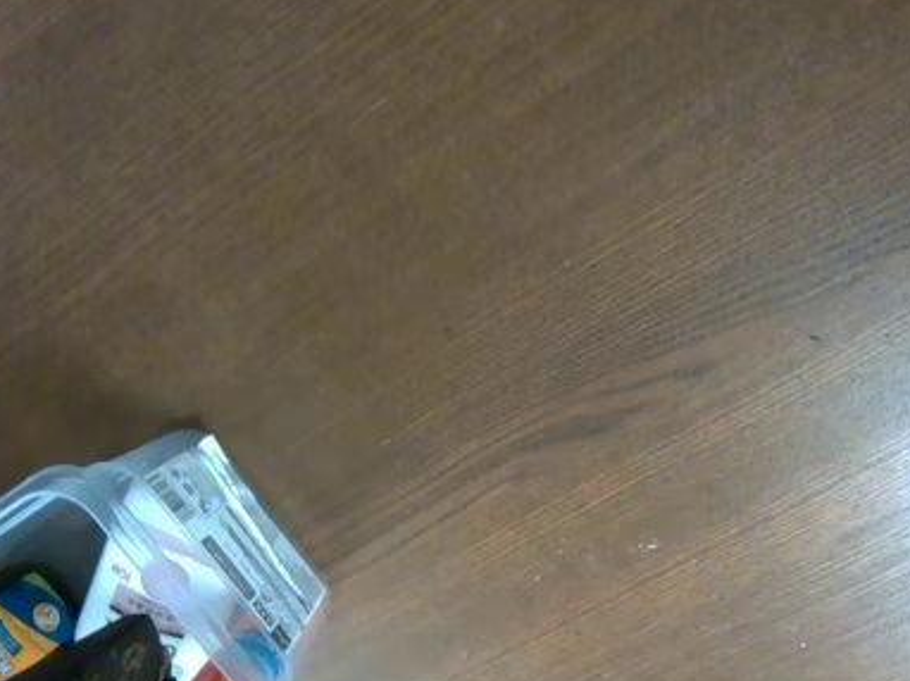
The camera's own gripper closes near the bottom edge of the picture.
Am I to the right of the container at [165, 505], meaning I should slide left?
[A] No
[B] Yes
[B] Yes
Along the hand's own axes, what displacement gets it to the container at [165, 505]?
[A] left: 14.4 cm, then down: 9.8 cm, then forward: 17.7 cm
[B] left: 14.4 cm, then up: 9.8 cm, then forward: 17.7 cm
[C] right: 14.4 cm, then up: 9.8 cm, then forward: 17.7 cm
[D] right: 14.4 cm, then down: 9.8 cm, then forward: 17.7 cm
[A] left: 14.4 cm, then down: 9.8 cm, then forward: 17.7 cm
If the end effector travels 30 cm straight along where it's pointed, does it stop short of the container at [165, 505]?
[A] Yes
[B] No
[B] No
